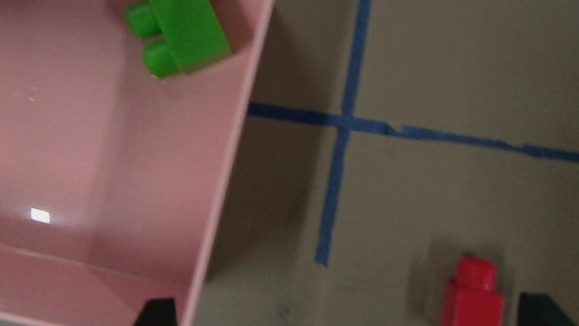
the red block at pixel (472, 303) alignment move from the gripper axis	right 10.2 centimetres, down 9.8 centimetres
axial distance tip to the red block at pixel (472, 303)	20.7 centimetres
